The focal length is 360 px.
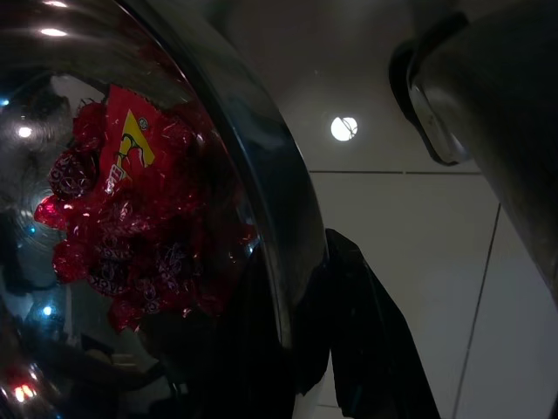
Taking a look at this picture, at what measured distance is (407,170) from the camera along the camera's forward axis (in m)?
0.62

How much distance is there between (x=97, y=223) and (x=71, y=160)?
30mm

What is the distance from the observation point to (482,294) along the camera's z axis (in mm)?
692

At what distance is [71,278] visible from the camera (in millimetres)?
175

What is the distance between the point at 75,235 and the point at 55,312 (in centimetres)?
4.9

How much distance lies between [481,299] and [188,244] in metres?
0.72

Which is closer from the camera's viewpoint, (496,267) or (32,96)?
(32,96)

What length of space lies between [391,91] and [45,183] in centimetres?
52.2

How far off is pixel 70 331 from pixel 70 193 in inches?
2.91

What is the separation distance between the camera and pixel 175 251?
0.15 meters

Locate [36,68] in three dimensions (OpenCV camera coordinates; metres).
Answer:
(-0.103, -0.059, 0.148)

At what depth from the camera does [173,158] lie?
13.7cm

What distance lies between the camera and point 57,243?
17.7 centimetres

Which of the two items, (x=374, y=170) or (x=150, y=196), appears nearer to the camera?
(x=150, y=196)

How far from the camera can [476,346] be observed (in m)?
0.74

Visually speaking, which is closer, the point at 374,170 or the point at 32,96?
the point at 32,96

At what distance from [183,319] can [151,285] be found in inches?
0.82

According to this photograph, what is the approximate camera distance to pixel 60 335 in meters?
0.18

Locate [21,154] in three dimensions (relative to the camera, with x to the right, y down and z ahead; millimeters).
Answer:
(-124, -25, 168)

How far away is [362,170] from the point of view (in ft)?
2.08

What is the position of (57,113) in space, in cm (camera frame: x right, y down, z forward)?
(-10.0, -4.3, 15.7)
